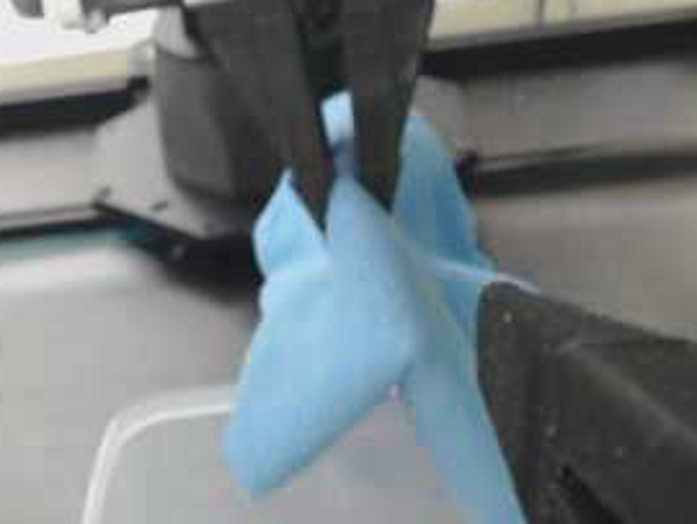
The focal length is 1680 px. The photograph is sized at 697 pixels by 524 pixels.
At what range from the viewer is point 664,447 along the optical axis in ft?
0.355

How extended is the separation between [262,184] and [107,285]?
0.278 ft

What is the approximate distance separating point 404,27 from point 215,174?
0.388 metres

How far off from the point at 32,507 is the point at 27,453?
0.032 m

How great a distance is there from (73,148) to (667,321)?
0.340 metres

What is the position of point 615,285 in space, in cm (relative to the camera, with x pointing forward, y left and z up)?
(71.3, -11.1, -1.0)

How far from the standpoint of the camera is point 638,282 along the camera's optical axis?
28.10 inches

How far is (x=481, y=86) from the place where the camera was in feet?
2.887

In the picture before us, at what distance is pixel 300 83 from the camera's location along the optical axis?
392 mm

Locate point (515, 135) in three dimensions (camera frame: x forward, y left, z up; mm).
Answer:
(836, -81, 62)

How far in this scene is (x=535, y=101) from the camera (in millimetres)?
863

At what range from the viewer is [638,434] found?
113mm

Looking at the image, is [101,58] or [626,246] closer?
[626,246]

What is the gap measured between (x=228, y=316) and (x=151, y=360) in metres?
0.042

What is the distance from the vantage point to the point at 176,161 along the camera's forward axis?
0.784m

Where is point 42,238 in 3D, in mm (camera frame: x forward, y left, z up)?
(781, 144, 11)

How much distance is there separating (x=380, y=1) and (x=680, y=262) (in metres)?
0.370

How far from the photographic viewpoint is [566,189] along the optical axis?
0.780 metres

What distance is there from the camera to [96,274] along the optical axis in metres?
0.748
